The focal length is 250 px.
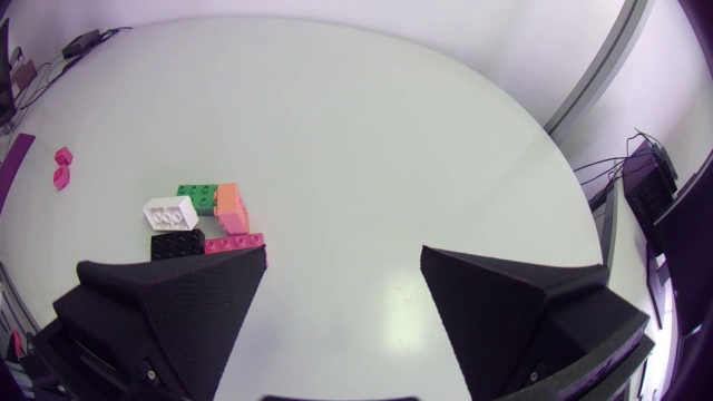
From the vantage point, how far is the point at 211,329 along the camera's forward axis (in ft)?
0.205

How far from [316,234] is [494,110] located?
0.477m

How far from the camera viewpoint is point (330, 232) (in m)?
0.275

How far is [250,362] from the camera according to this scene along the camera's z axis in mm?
185

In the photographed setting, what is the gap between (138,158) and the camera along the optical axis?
0.914 ft

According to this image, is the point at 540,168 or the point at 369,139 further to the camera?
the point at 540,168

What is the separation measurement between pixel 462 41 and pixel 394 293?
26.74 inches

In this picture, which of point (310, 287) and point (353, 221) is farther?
point (353, 221)

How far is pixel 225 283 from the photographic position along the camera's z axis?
75mm

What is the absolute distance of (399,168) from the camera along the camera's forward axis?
33.9cm

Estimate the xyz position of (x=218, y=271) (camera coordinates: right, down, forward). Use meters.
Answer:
(-0.041, 0.027, 0.071)

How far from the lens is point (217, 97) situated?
1.202 ft

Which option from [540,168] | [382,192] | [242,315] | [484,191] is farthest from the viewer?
[540,168]

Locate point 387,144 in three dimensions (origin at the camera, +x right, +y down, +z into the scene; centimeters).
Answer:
(5.8, -6.3, 36.1)

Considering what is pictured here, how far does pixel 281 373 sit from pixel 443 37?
787mm

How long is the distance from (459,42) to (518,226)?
0.543 meters

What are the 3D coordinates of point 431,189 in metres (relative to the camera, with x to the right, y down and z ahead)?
(0.113, 0.003, 0.329)

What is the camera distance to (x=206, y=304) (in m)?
0.062

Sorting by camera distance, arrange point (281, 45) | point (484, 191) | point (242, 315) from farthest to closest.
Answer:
point (281, 45)
point (484, 191)
point (242, 315)

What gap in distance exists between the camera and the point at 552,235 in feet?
1.054

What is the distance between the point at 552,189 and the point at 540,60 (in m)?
0.469

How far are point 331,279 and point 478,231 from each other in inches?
8.01
